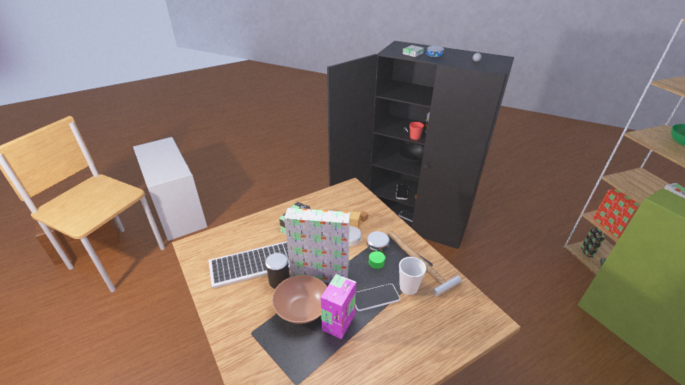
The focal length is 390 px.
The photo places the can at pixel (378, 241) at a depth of 144 centimeters.
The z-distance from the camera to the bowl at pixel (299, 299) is 127 centimeters.
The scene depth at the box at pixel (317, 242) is 121 centimeters.
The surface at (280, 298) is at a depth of 124 centimeters.
